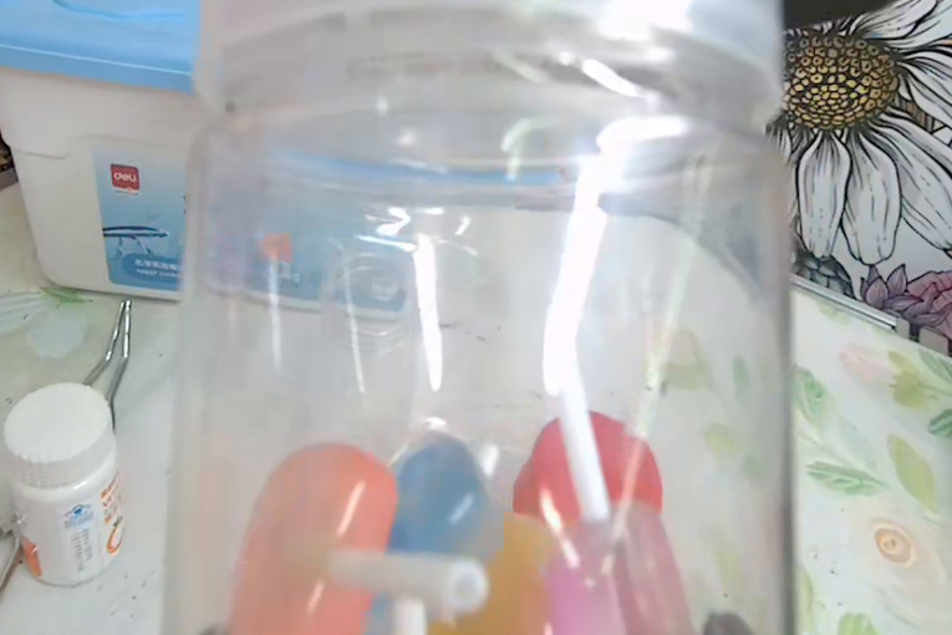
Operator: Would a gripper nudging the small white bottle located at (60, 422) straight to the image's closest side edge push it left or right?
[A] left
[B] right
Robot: [A] left
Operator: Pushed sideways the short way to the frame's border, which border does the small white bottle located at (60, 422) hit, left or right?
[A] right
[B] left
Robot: [B] left
